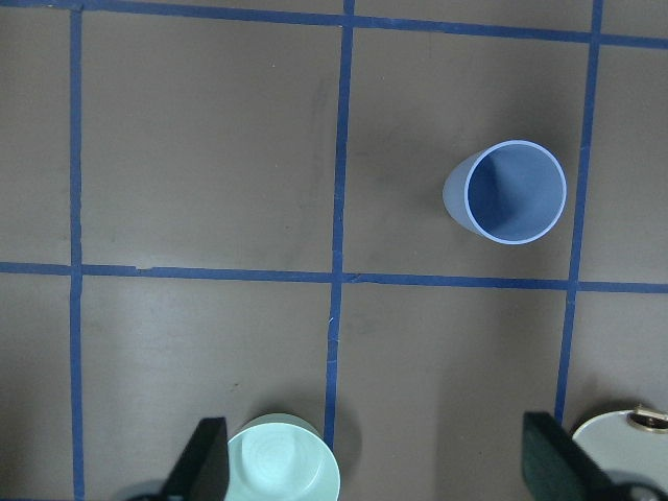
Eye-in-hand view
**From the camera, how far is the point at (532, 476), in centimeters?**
13.8

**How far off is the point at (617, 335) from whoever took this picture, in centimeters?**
49.3

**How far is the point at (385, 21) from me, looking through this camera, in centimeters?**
44.3

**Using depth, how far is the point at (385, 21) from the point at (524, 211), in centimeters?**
21.2

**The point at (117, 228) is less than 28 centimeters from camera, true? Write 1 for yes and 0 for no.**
0

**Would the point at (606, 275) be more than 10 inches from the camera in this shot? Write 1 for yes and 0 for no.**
1

